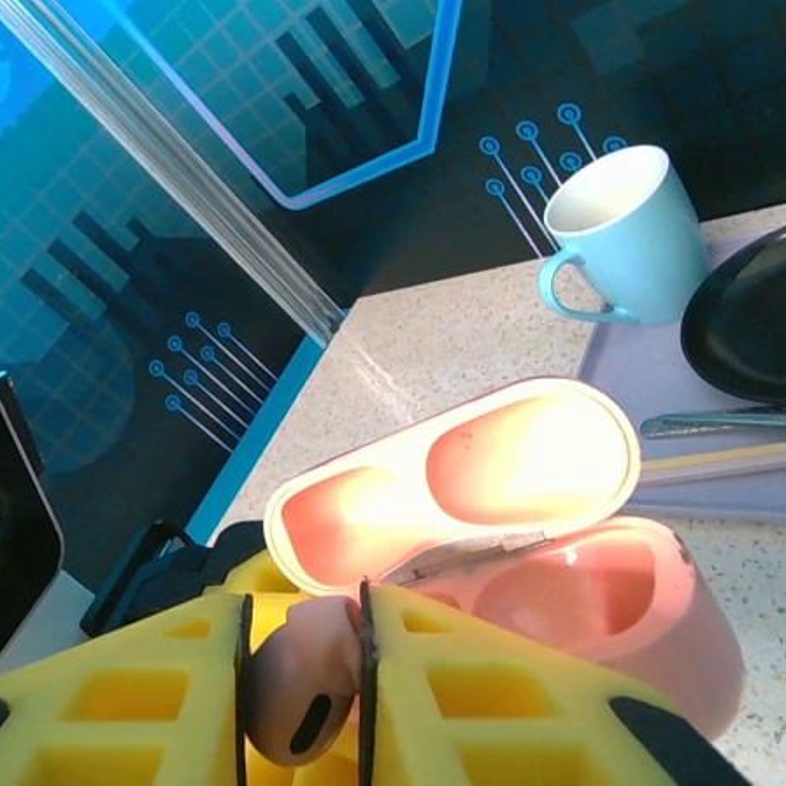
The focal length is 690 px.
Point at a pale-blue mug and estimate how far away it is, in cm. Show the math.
Location: (625, 234)
Opposite edges: (621, 321), (632, 148)
Size in the image = √((632 - 621)² + (321 - 148)²) = 173 px
Actual size ≈ 11.7 cm
Distance from the camera = focal length × actual size / size in the image = 690 × 11.7 / 173 = 46.7 cm
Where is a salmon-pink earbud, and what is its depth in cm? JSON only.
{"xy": [295, 690], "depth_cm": 7.8}
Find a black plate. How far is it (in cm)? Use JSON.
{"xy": [783, 304], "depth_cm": 41.0}
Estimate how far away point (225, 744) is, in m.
0.062
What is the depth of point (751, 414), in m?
0.375
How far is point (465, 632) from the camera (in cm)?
7.6
